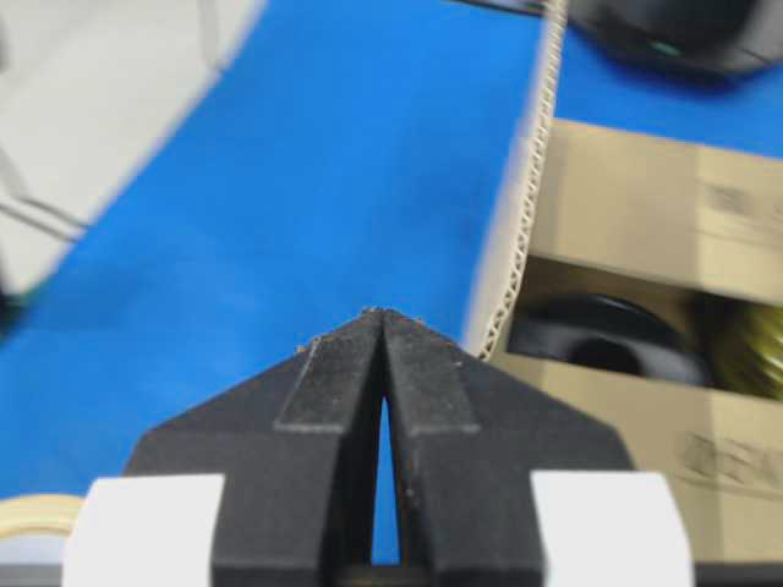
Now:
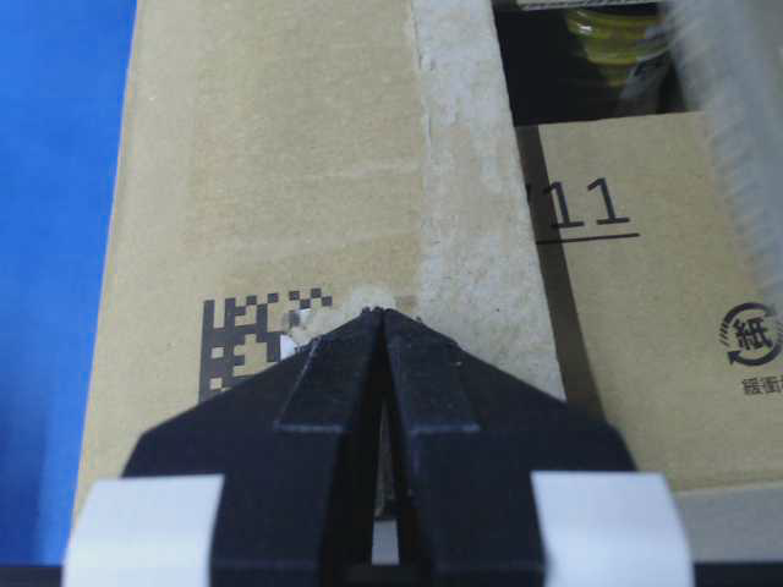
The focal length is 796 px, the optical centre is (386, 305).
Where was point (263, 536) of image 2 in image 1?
on the gripper
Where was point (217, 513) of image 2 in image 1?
on the gripper
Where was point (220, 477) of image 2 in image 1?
on the gripper
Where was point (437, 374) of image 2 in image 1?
on the gripper
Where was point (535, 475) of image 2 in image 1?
on the gripper
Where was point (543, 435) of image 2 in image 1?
on the gripper
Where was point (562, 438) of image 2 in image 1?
on the gripper
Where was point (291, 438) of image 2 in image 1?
on the gripper
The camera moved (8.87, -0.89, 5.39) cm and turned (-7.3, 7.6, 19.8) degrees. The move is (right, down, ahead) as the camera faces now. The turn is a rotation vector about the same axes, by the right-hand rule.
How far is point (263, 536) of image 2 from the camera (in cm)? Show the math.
In image 1: it moves with the camera, so can't triangulate
Estimated depth ≈ 7.8 cm
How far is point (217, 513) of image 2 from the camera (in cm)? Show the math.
In image 1: it moves with the camera, so can't triangulate
Estimated depth ≈ 8.0 cm
